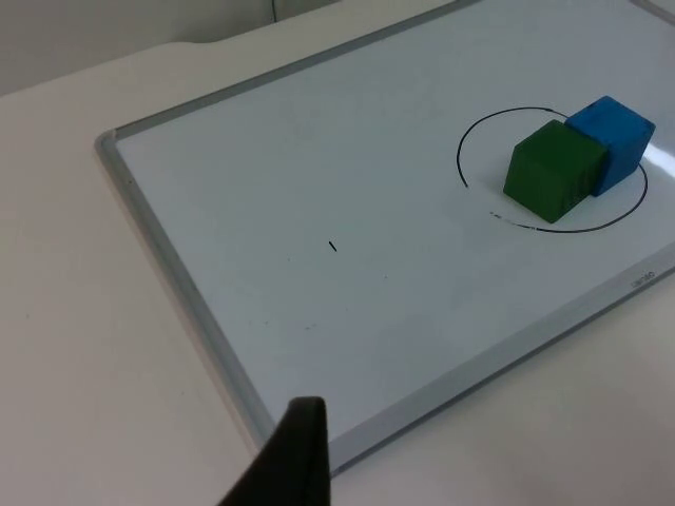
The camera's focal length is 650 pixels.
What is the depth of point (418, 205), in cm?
53.1
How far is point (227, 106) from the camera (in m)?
0.626
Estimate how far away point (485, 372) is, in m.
0.430
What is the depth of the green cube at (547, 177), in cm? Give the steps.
True size: about 6.8 cm
Endpoints: (527, 208), (577, 132)
Size in the image = sqrt((577 - 527)^2 + (208 - 132)^2) = 91 px
Depth = focal length * true size / size in the image = 650 * 6.8 / 91 = 48.6 cm
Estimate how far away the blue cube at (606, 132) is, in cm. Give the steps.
True size: about 6.4 cm
Endpoints: (589, 105), (631, 172)
Size in the image = sqrt((631 - 589)^2 + (172 - 105)^2) = 79 px
Depth = focal length * true size / size in the image = 650 * 6.4 / 79 = 52.7 cm
